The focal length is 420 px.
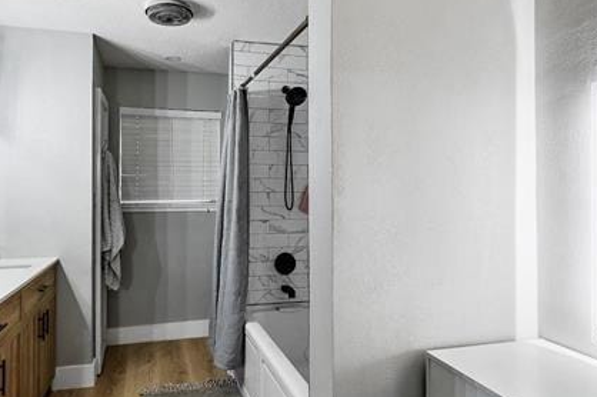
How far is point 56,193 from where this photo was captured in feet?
8.99

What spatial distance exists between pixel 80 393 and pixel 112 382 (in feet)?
0.80

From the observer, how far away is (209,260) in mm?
3959

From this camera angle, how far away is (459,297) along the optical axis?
1477mm

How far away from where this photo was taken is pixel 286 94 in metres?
3.02

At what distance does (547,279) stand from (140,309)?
10.8 ft

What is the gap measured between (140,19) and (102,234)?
166cm

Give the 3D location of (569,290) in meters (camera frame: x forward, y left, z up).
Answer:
(1.50, -0.88, -0.30)

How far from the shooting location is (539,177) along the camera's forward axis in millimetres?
1582

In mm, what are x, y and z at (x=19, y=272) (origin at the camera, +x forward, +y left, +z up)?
(2244, 1632, -430)

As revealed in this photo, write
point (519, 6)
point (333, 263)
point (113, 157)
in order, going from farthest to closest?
point (113, 157) > point (519, 6) > point (333, 263)

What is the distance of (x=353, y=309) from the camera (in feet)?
4.39

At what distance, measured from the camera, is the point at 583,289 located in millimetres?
1458

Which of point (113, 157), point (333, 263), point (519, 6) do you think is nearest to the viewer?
point (333, 263)

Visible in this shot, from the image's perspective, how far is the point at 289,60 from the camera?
123 inches

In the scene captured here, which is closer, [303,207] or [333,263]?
[333,263]

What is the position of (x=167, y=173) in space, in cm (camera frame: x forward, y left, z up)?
(385, 126, 24)

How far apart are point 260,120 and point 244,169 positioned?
52 centimetres

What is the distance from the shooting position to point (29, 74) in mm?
2657

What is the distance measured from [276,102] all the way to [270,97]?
0.05 meters

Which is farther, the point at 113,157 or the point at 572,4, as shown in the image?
the point at 113,157

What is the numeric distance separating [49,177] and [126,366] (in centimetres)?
163
